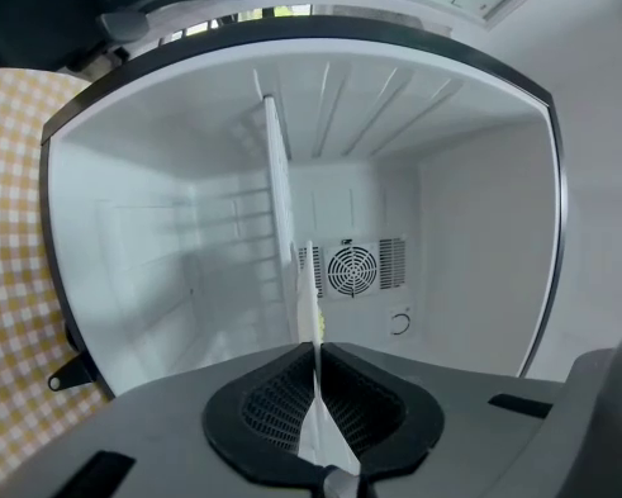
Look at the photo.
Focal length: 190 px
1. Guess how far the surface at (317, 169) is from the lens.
27.1 centimeters
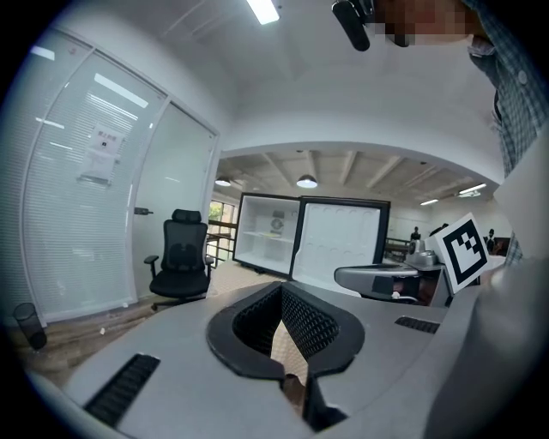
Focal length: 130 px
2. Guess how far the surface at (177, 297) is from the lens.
79.2 centimeters
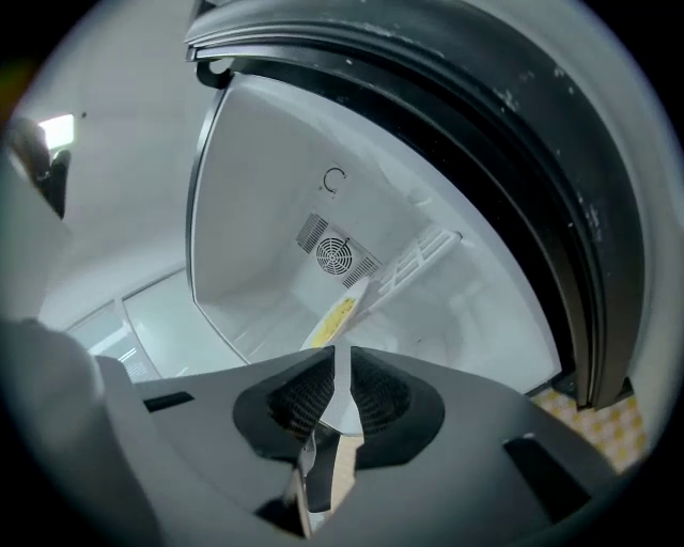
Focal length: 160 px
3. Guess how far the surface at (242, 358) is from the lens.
26.3 centimeters
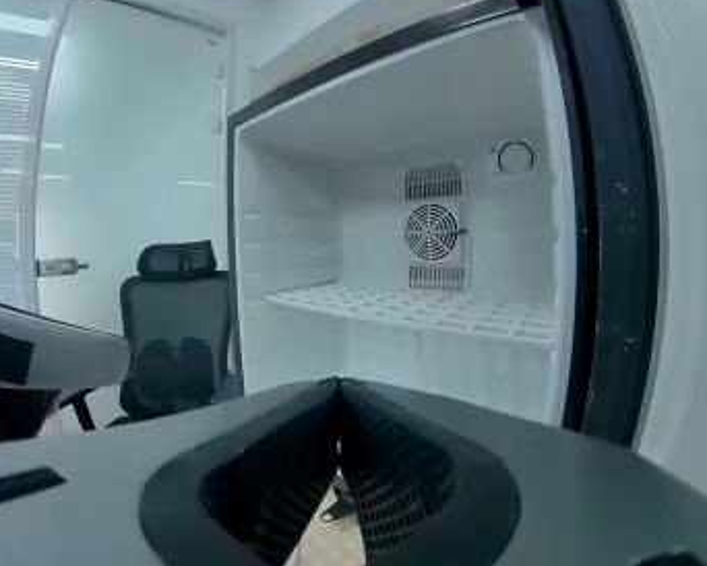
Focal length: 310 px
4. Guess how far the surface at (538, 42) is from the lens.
15.2 centimeters
